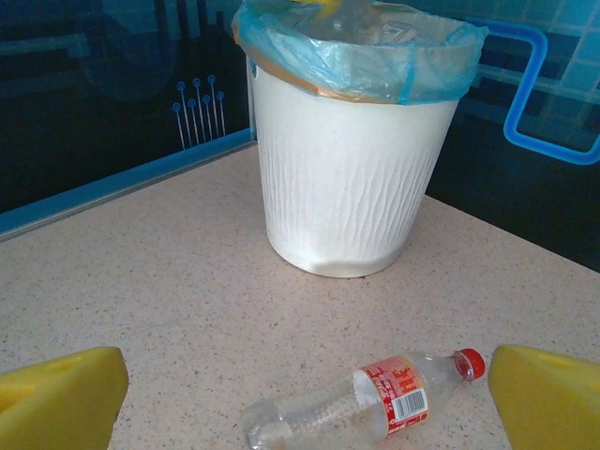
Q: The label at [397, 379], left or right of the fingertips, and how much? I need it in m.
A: right: 0.084 m
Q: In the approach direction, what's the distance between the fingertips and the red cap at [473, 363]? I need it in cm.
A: 20.1 cm
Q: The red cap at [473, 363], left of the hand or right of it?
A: right
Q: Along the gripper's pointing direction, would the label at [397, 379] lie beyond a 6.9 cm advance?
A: yes
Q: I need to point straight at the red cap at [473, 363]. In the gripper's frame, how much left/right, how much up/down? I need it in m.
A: right: 0.171 m, down: 0.211 m
